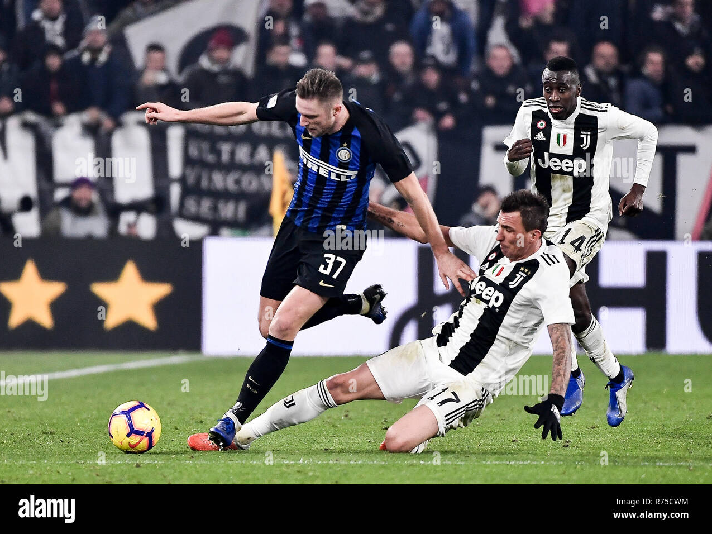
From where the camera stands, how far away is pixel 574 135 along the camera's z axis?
6.21 m

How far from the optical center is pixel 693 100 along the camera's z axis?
11588 millimetres

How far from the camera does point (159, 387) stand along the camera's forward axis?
8332mm

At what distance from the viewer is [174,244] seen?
10.8 m

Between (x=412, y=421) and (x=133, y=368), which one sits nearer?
(x=412, y=421)

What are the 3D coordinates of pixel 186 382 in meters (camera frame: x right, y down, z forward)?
(-1.44, 0.98, 8.62)

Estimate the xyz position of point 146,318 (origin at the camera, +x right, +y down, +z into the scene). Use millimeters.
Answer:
(-2228, 542, 10760)

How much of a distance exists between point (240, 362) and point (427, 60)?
14.0ft

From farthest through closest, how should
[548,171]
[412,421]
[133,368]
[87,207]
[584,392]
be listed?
[87,207] → [133,368] → [584,392] → [548,171] → [412,421]

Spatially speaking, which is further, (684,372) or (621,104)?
(621,104)

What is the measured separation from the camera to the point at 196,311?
10.7 metres

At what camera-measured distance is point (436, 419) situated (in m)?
5.02

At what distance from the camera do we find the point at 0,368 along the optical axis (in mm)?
9468

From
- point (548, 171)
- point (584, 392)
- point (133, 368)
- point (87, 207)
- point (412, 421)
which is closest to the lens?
point (412, 421)

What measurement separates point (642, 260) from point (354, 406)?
406cm

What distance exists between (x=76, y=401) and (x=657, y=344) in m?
5.81

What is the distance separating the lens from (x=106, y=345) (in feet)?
35.4

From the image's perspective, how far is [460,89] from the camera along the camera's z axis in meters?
11.8

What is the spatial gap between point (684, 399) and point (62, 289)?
6.44 meters

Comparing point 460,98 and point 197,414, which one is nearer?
point 197,414

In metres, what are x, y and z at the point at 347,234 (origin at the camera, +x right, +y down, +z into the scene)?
(-0.05, -0.18, 5.68)

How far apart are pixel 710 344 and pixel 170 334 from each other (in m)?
5.53

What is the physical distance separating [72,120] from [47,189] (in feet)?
2.83
